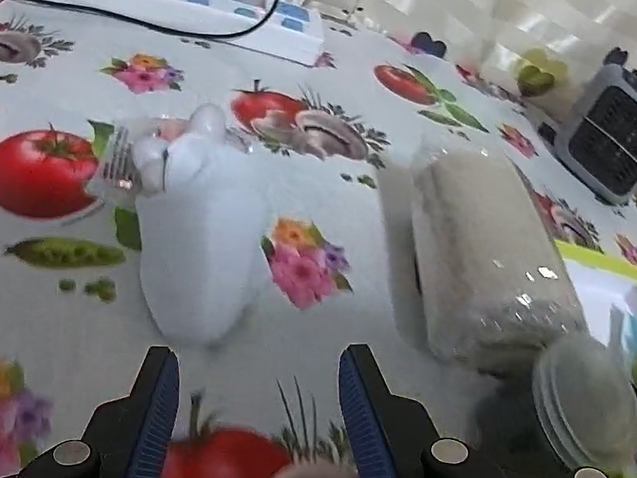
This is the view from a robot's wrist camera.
Relative to the white plush toy, is the camera's pointing error a rightward one?
Yes.
Is there more horizontal room between the white plush toy and the right edge of the photo than between it and the left edge?
Yes.
To put the beige roll at the image centre by turning the camera, should the camera turn left or right?
Right.
Is it true that the beige roll is anywhere but the left half of the image?
Yes.
